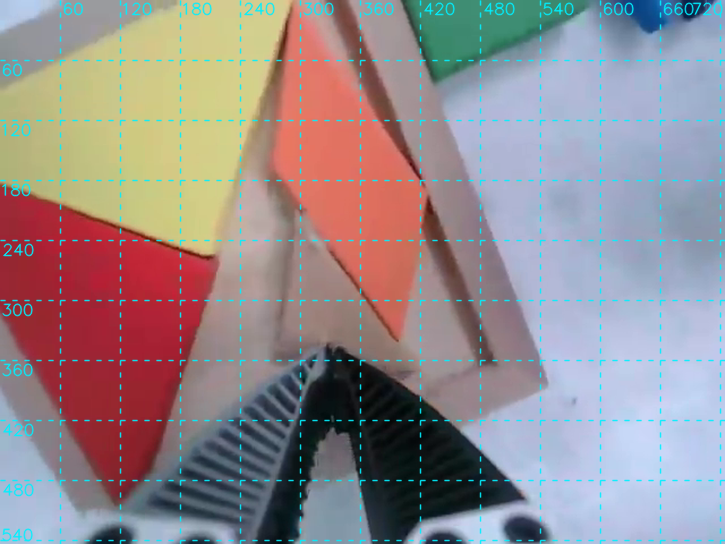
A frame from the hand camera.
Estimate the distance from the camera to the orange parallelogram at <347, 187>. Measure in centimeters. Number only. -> 10.8
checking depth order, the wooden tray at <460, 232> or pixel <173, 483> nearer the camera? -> pixel <173, 483>
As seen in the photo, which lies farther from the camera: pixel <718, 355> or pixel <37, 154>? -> pixel <718, 355>
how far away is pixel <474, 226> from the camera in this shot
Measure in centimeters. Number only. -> 11.1
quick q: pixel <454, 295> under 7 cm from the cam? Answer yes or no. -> no
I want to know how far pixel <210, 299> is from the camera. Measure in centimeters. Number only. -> 11.4
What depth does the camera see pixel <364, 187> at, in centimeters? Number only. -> 10.8
